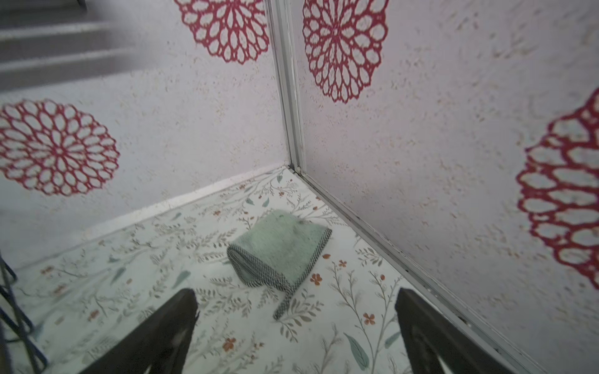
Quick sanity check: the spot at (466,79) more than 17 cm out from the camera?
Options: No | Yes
Yes
